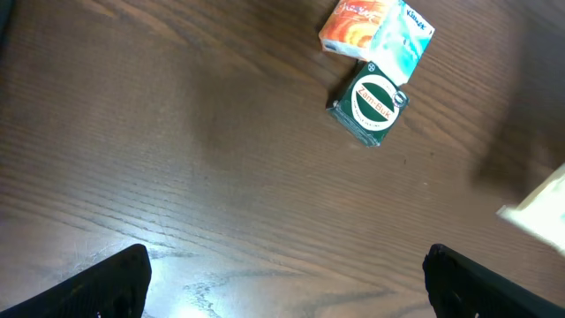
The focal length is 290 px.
**Give me the depth of the dark green box @ [369, 106]. In inches, please.**
~11.2 in.

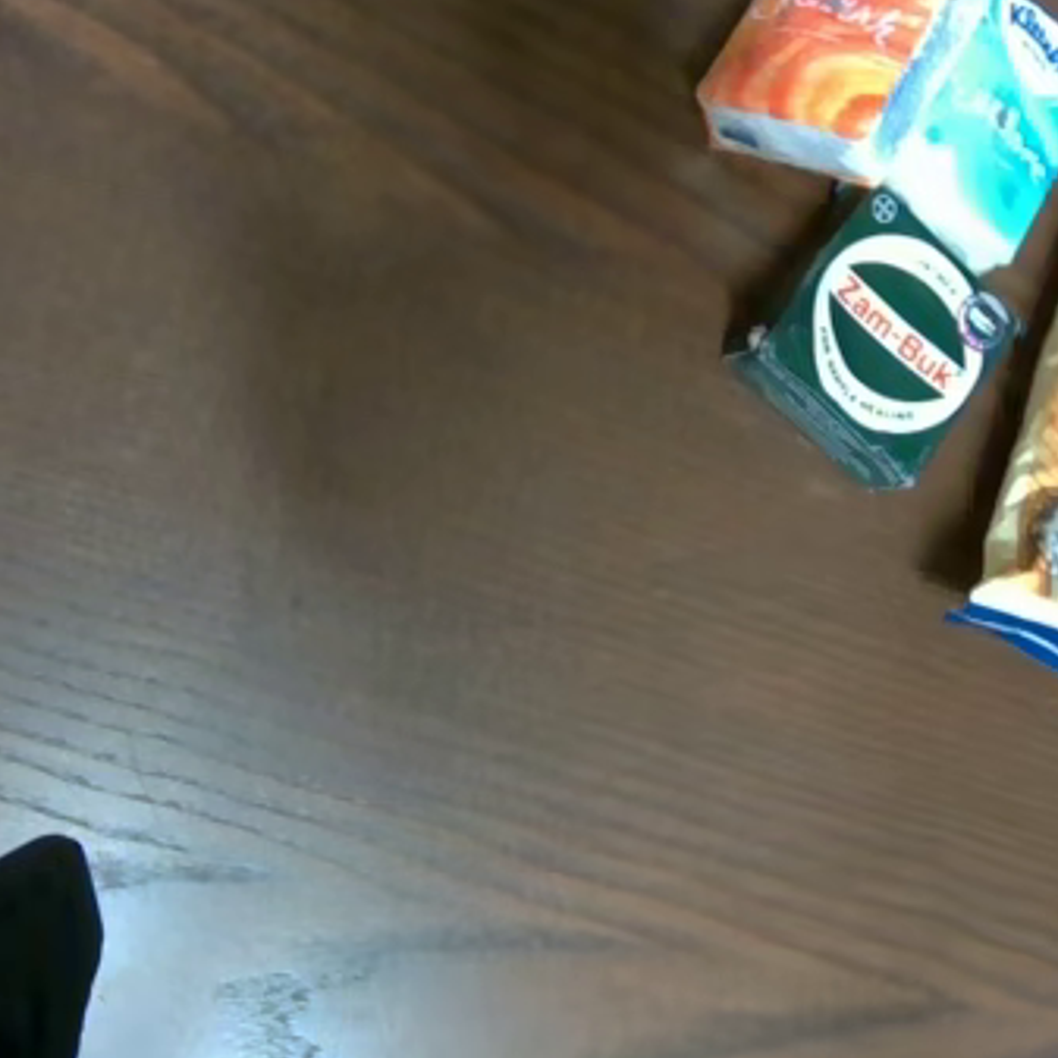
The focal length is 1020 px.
**Give me the depth of the dark green square box @ [871, 356]. In inches, please.**
~11.2 in.

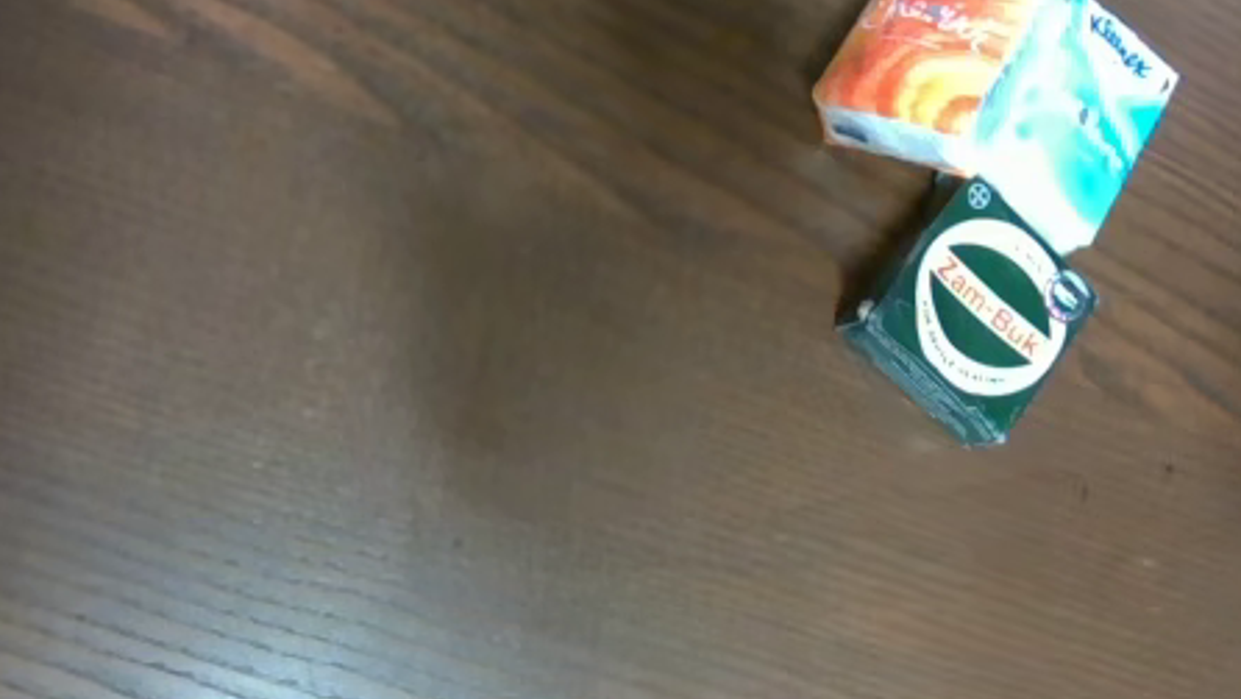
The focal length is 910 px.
**Give me the depth of the dark green box @ [966, 321]. In inches, please.**
~11.2 in.

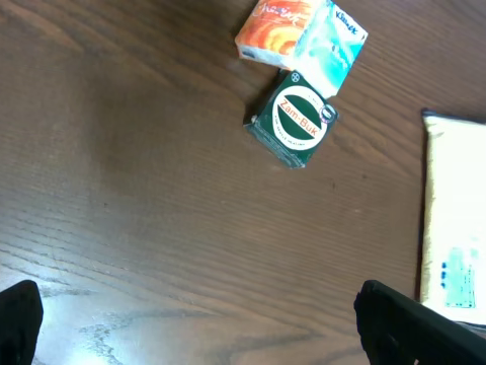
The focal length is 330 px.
**Give me the depth of the dark green box @ [291, 126]. In inches, please.**
~11.2 in.

